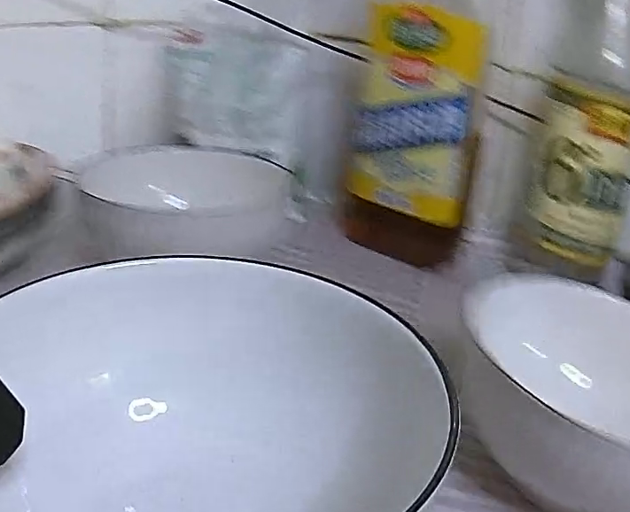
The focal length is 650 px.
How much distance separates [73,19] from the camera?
0.49 meters

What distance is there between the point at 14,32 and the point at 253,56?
8.93 inches

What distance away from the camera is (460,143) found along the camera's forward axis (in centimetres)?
39.4

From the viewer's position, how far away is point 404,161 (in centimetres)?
41.1

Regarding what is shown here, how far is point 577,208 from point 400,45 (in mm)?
144

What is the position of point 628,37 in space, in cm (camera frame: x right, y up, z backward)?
(19.7, 14.0, -35.7)

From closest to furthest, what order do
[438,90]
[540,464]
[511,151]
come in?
[540,464], [438,90], [511,151]

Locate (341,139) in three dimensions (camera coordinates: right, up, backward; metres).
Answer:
(0.022, 0.089, -0.497)

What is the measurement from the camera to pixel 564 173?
38.4 centimetres

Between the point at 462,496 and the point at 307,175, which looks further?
the point at 307,175

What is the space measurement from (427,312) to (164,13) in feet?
1.02

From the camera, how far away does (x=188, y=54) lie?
1.482ft

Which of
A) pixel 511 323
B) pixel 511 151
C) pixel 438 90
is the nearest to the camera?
pixel 511 323

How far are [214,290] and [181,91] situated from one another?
31.7cm

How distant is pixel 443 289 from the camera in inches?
15.63

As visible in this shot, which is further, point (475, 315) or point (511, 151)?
point (511, 151)

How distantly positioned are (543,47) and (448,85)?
117mm

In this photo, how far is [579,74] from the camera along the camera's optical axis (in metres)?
0.37

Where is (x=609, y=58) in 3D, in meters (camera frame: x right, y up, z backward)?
(0.180, 0.124, -0.357)

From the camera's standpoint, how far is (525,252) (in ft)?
1.40

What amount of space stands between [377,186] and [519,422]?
24.4 cm

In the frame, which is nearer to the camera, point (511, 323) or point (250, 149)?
point (511, 323)

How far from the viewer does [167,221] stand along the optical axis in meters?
0.30
